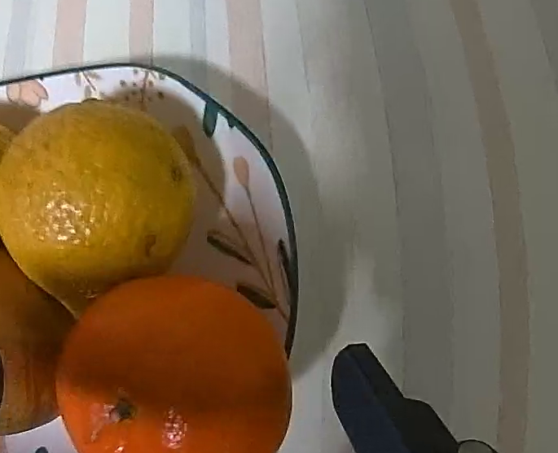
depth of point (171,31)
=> 20.1 centimeters
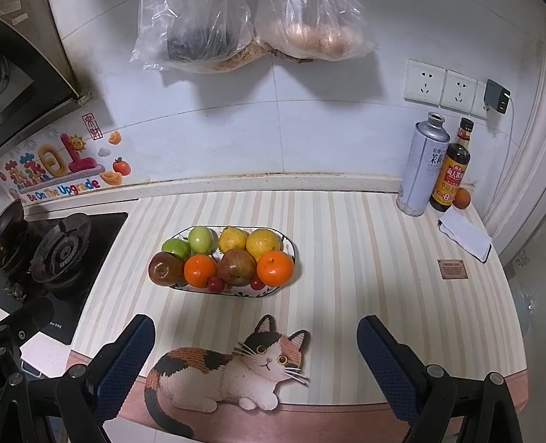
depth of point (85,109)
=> 46.2 centimeters
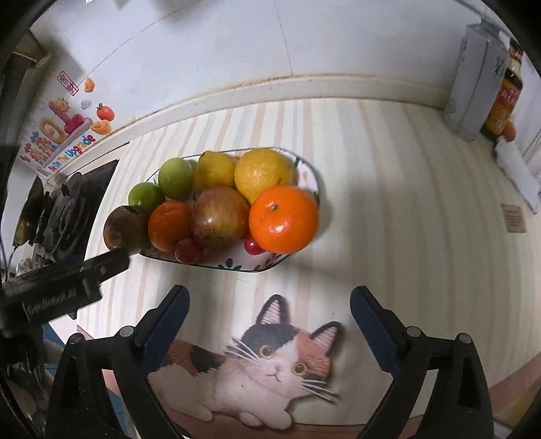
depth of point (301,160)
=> 23.3 centimeters
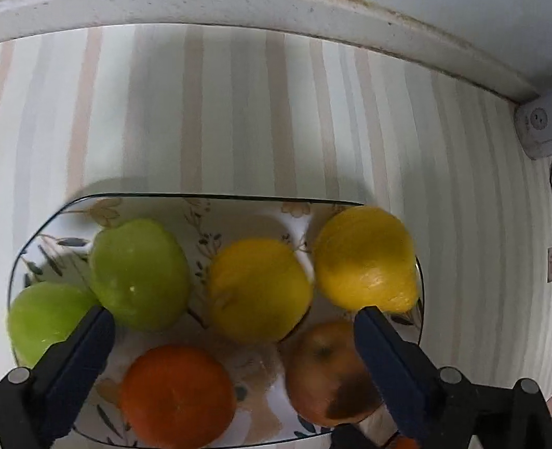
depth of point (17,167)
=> 16.4 centimeters
